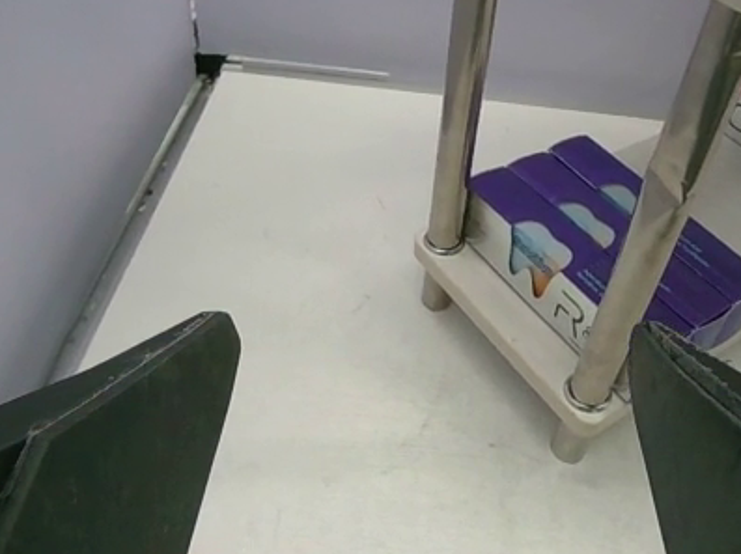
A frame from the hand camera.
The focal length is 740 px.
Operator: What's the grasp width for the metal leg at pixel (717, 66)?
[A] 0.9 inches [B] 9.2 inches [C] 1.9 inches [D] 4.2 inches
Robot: [A]
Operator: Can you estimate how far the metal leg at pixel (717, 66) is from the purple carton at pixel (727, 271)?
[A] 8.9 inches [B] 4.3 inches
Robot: [A]
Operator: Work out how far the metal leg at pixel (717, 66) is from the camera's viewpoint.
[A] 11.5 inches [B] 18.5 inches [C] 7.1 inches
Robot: [A]
